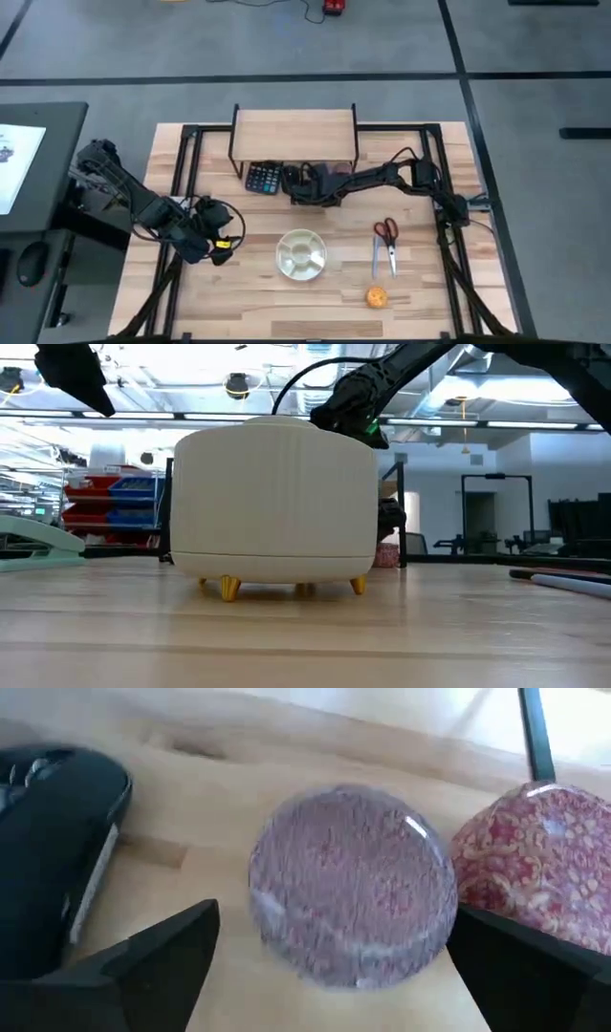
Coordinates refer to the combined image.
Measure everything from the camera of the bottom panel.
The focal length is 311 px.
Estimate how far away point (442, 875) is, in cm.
8.5
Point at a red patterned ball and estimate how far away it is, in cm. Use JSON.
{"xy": [549, 865], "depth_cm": 8.9}
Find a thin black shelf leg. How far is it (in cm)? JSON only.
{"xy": [535, 731], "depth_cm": 17.8}
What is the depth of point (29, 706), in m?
0.146
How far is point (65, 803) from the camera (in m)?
0.106
